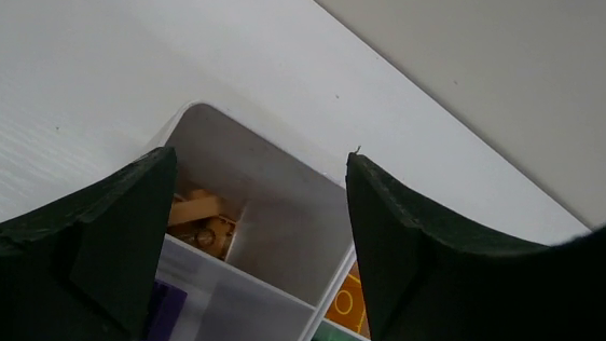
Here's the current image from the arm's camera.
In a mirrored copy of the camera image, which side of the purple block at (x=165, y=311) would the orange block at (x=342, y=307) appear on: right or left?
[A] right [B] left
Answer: B
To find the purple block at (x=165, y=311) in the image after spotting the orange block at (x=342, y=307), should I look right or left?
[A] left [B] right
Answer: A
